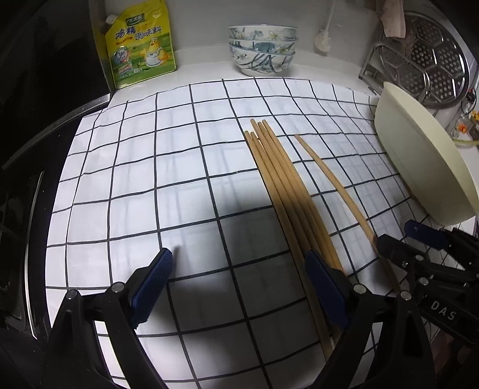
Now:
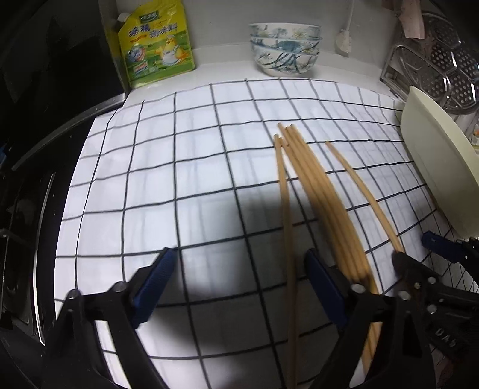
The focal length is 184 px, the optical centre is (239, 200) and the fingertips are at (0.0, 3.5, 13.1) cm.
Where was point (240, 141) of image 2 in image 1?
[214, 136]
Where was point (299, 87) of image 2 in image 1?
[273, 85]
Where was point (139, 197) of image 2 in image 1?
[123, 188]
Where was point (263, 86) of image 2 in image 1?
[239, 86]
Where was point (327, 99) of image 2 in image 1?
[300, 96]
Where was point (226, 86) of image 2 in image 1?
[204, 86]
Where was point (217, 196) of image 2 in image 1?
[193, 184]
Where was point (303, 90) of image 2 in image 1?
[277, 88]
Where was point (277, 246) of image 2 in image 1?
[246, 227]
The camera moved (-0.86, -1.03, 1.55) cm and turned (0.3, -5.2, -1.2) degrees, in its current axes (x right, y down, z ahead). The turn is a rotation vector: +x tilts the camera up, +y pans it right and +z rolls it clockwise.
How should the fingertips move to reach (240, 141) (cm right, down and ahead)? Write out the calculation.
Match in image 1: (214, 136)
Lens distortion: small
Without the rotation = (214, 136) rotated by (-0.3, 5.2, 1.2) degrees = (232, 137)
Shift in x = 232 − 240 = -8 px, too small to triangulate
Depth ≈ 16.8 cm
Right of the camera ≈ 0.1 cm
Down from the camera ≈ -5.6 cm
From the fingertips = (right, down, depth) − fingertips = (0.1, -5.6, 16.8) − (0.0, 3.5, 13.1) = (0.1, -9.1, 3.7) cm
If I closed now, would that point be between the fingertips? no
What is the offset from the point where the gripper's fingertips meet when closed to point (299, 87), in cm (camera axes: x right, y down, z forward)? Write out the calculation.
Match in image 1: (273, 85)
Lens distortion: too large to triangulate
Depth ≈ 20.8 cm
Right of the camera ≈ 8.3 cm
Down from the camera ≈ -15.6 cm
From the fingertips = (right, down, depth) − fingertips = (8.3, -15.6, 20.8) − (0.0, 3.5, 13.1) = (8.3, -19.1, 7.7) cm
If I closed now, would that point be between the fingertips? no
